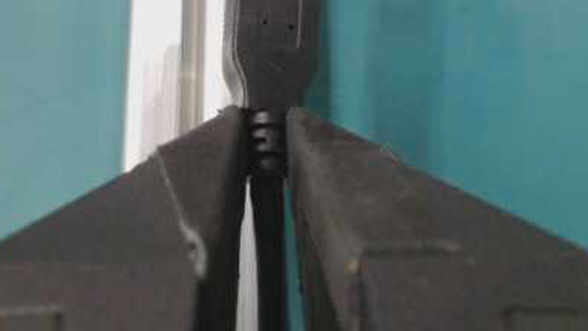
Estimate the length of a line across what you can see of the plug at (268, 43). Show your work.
True span: about 1.6 cm
Opposite edges: (225, 42), (319, 45)
Span in the image = sqrt((319 - 225)^2 + (45 - 42)^2) = 94 px
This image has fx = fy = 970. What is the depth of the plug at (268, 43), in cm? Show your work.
Depth = focal length * true span / span in the image = 970 * 1.6 / 94 = 16.5 cm
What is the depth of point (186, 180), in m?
0.110
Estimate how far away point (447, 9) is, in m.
0.246
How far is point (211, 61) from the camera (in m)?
0.205
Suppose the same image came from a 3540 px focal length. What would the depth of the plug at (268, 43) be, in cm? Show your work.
Depth = focal length * true span / span in the image = 3540 * 1.6 / 94 = 60.3 cm
